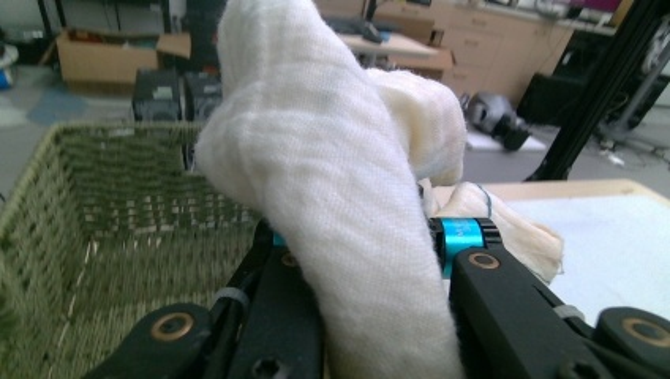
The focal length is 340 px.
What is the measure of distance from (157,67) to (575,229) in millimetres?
2276

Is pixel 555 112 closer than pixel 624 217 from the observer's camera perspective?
No

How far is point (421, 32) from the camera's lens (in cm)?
252.0

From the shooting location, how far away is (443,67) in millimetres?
2321

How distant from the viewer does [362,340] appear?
0.061 metres

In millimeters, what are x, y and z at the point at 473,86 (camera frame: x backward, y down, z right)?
(-2964, -890, 1213)

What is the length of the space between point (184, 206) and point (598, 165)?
2990 mm

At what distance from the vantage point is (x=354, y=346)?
61mm

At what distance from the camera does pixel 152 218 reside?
31.7 centimetres

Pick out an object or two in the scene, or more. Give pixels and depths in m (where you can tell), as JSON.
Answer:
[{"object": "basket", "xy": [101, 213], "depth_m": 0.298}, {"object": "cloth", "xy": [332, 196]}]

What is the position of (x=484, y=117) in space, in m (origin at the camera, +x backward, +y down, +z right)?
(-2.449, -0.508, 1.081)

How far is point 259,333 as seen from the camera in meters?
0.056

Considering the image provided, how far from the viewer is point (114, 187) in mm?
289

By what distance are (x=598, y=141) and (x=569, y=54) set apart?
0.816 meters

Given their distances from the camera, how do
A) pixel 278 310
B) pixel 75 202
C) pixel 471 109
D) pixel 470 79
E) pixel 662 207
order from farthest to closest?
pixel 470 79 > pixel 471 109 > pixel 662 207 > pixel 75 202 > pixel 278 310

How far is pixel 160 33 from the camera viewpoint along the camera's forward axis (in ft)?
7.970

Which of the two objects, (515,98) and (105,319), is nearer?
(105,319)

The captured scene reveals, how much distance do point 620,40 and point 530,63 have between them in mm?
2071
